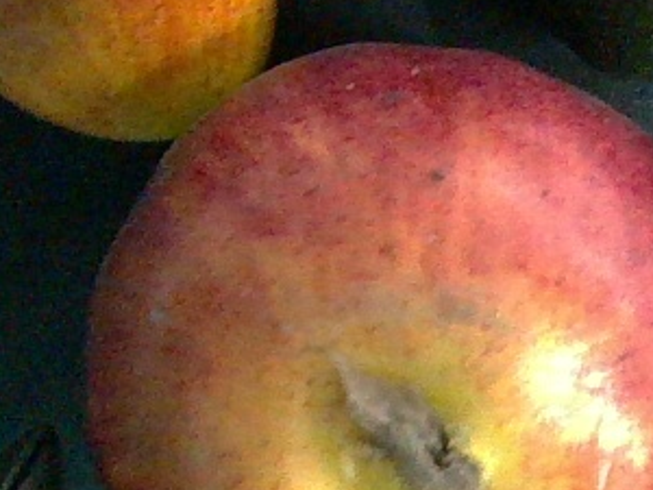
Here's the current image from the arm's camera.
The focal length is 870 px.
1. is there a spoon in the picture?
no, there's no spoon in view.
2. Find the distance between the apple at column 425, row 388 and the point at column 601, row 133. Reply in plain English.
Estimated: 3.1 cm.
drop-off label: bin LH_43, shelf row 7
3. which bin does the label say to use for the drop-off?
bin LH_43
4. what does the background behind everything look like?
a dark, blackish surface
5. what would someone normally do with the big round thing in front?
eat it
